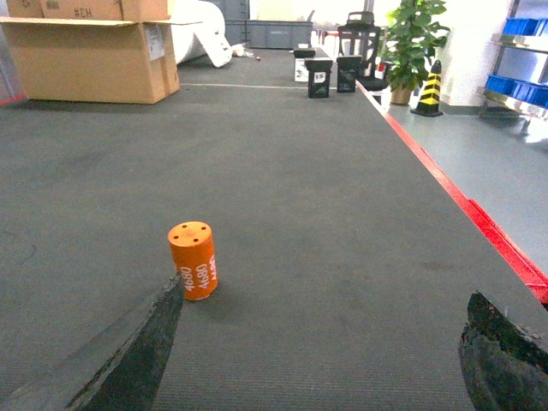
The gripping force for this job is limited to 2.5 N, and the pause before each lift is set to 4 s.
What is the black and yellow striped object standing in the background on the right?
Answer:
It is a safety cone.
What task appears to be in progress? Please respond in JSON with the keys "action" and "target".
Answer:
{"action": "approach, apparently to grasp", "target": "orange cylinder"}
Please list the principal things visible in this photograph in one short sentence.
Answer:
The view contains an orange cylinder with white markings, a dark grey surface, cardboard boxes, a potted plant, a striped safety cone, black containers, blue bins on a shelf, a red strip along an edge and two dark gripper fingers.
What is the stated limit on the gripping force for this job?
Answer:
2.5 N
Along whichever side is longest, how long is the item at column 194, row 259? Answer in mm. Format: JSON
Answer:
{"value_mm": 88}
